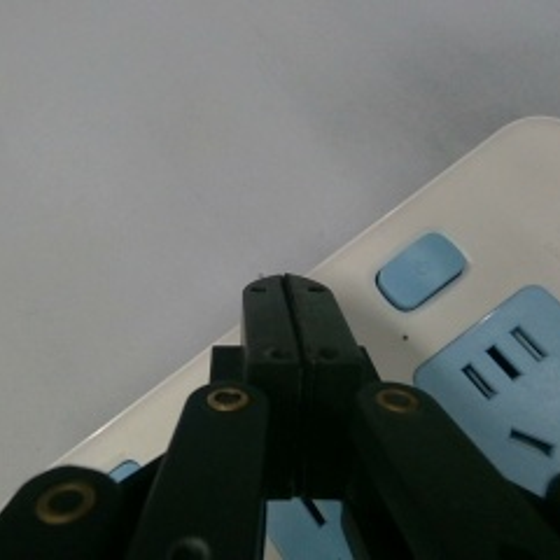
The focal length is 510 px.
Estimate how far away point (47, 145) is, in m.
0.184
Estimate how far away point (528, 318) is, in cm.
10.5
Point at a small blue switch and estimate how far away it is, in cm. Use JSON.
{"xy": [425, 267], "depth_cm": 11.2}
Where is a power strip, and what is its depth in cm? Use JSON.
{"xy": [523, 288], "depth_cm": 10.6}
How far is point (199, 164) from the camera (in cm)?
16.7
